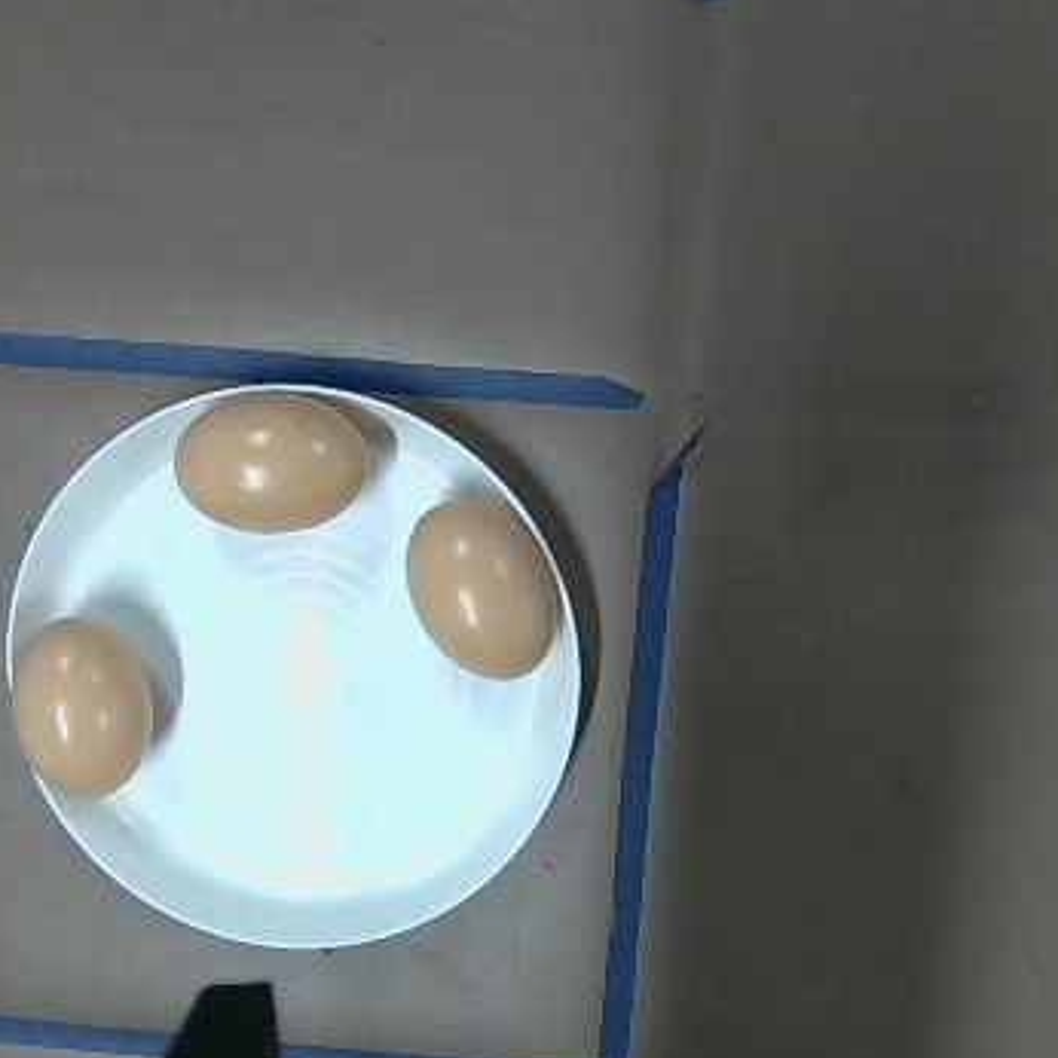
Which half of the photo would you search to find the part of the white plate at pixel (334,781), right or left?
left
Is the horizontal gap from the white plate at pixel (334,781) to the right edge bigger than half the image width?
yes
